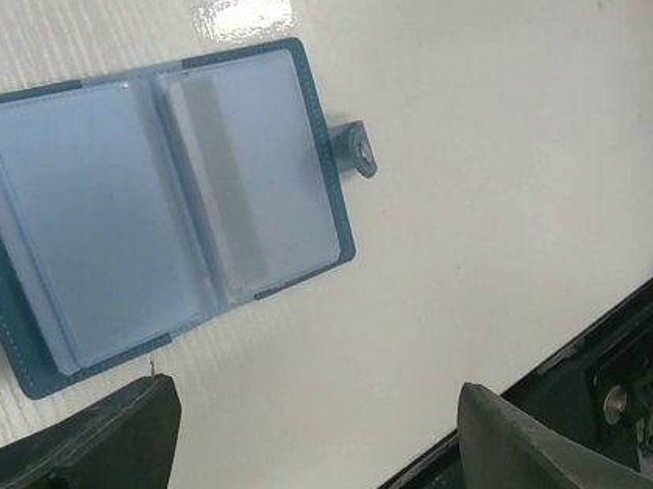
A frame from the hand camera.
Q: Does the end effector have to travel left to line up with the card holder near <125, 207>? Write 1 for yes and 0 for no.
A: 1
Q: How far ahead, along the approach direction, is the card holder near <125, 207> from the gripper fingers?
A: 9.6 centimeters
